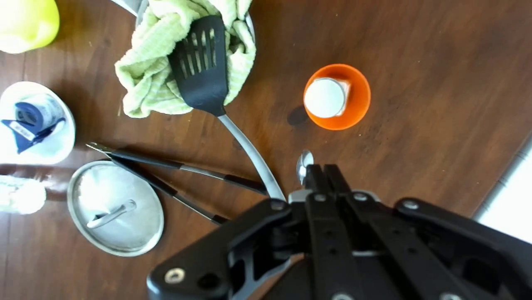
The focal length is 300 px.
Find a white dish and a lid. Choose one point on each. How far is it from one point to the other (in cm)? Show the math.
White dish: at (62, 138), depth ≈ 51.1 cm
Lid: at (116, 208), depth ≈ 55.9 cm
Offset in the image plane ≈ 14.3 cm
Depth offset = 55.9 − 51.1 = 4.8 cm
Distance = √(offset in the image plane² + depth offset²) = √(14.3² + 4.8²) = 15.1 cm
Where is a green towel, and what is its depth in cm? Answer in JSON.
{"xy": [145, 83], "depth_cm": 37.0}
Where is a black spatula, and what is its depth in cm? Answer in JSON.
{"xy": [204, 79], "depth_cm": 36.7}
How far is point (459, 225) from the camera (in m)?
0.107
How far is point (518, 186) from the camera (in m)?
0.435
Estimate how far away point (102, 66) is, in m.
0.494
